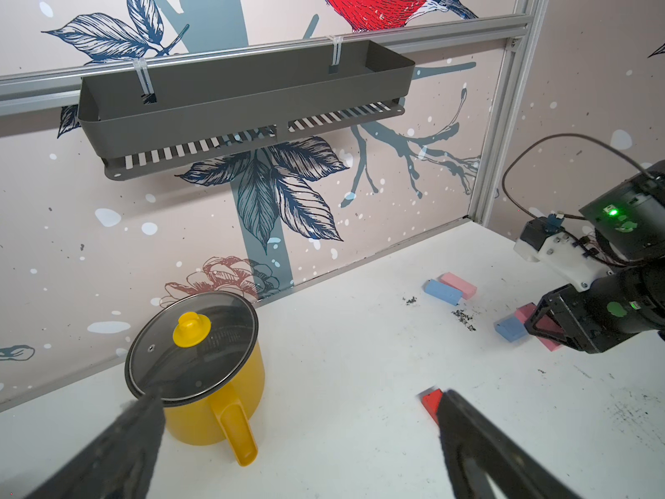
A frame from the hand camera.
Q: How much lateral travel brings the tool tip in line with the yellow pot seen at column 196, row 352?
A: 12.7 cm left
